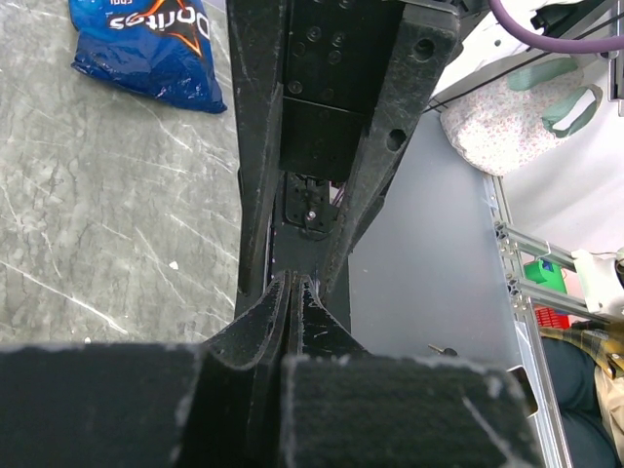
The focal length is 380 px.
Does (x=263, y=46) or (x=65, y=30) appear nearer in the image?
(x=263, y=46)

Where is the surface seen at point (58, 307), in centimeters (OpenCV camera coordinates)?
(-22.4, 6.3, 33.4)

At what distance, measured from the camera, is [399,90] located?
0.468ft

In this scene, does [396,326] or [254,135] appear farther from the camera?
[396,326]

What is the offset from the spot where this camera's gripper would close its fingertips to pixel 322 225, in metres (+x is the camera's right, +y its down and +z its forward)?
(0.022, -0.032, 0.377)

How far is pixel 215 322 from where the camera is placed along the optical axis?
15.99 inches

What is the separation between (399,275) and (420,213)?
5.75 inches

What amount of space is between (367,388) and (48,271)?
39.2 centimetres

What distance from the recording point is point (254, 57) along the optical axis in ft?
0.47

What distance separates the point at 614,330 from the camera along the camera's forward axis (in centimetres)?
86.9

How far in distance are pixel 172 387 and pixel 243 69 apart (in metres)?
0.14

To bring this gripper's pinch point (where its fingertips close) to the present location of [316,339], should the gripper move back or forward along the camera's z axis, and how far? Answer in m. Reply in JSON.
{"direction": "back", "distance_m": 0.066}

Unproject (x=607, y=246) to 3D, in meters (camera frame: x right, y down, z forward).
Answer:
(1.285, 0.042, 1.631)

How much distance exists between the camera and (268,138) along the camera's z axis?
15.5 centimetres

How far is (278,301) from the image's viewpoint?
0.360ft

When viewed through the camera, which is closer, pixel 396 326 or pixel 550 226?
pixel 396 326

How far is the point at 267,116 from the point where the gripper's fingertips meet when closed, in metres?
0.07

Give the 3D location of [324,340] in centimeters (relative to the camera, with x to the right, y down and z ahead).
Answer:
(0.3, 2.3, 8.2)

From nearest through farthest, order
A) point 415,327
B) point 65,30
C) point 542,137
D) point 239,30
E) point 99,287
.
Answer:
point 239,30 → point 99,287 → point 65,30 → point 415,327 → point 542,137

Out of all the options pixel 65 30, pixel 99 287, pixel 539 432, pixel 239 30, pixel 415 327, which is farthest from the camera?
pixel 539 432

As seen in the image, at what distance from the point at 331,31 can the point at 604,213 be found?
1.69 m

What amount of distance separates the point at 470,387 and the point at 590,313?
3.358 feet

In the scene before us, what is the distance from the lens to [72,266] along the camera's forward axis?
35.2 cm

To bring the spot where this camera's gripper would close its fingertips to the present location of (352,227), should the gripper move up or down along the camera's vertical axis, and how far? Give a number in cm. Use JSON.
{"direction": "up", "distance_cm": 2.1}

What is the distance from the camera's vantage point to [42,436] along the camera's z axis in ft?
0.10

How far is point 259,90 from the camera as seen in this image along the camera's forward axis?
147 mm

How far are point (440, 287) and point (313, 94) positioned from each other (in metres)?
0.52
